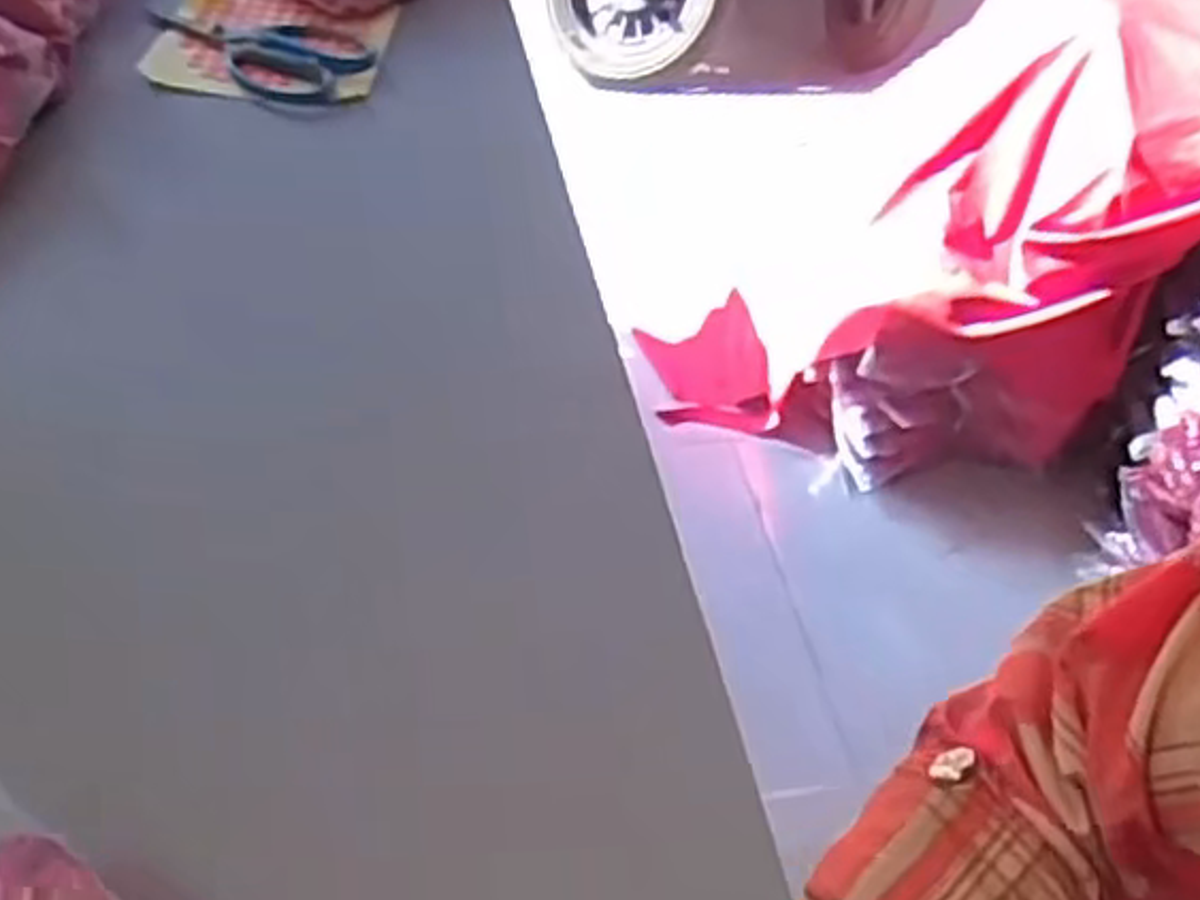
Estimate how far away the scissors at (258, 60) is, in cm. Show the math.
Edges: (145, 52), (376, 78)
Actual span parallel to the image plane ≈ 16.1 cm
Span in pixels = √((376 - 145)² + (78 - 52)²) = 232 px
Focal length ≈ 1280 px
Distance = focal length × actual span / span in pixels = 1280 × 16.1 / 232 = 88.8 cm
